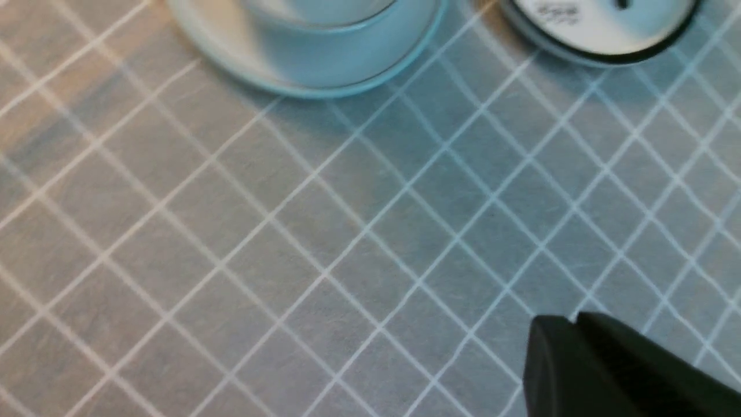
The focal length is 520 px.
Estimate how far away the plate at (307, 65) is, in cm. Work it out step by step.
True size ≈ 13.5 cm
Opposite edges: (199, 49), (422, 49)
Size in the image = 422 − 199 = 223 px
Depth = focal length × true size ÷ size in the image = 520 × 13.5 ÷ 223 = 31.5 cm
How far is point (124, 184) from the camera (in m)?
0.300
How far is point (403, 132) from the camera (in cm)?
34.7
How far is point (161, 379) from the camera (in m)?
0.294
